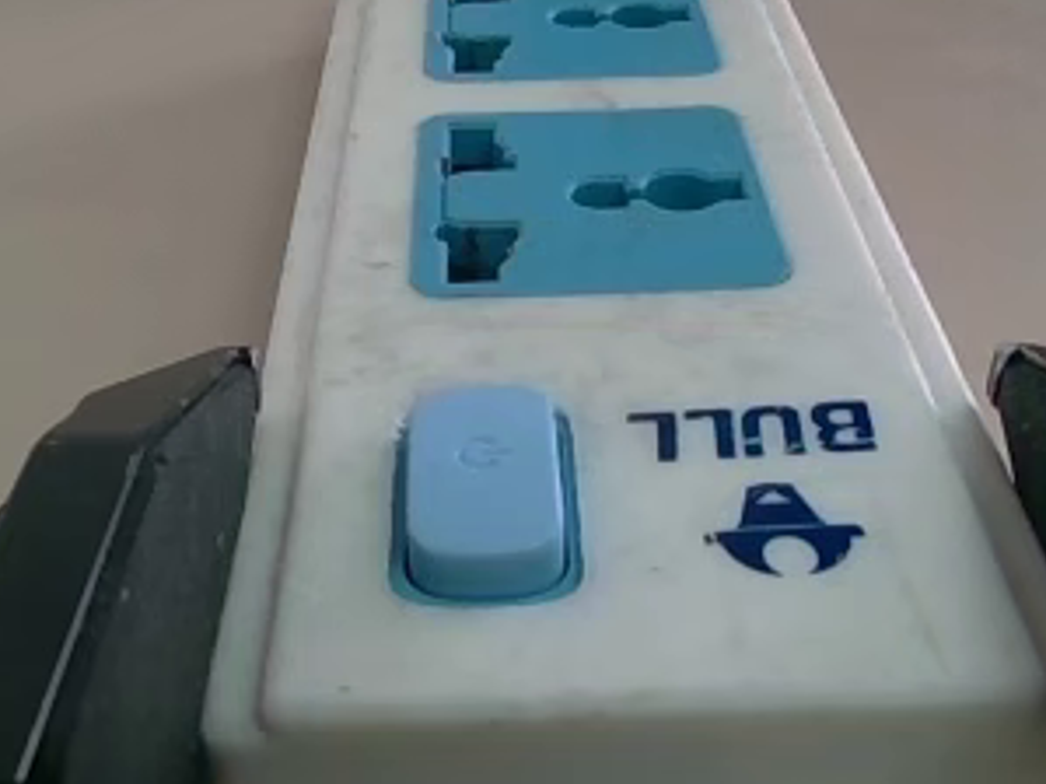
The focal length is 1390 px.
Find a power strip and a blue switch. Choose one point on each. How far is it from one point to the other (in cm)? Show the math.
Power strip: pixel (648, 617), depth ≈ 8.9 cm
Blue switch: pixel (484, 467), depth ≈ 9.6 cm
Offset in the image plane ≈ 1.4 cm
Depth offset = 9.6 - 8.9 = 0.7 cm
Distance = √(offset in the image plane² + depth offset²) = √(1.4² + 0.7²) = 1.6 cm
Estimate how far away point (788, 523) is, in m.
0.10
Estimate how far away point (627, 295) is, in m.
0.12
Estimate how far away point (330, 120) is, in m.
0.16
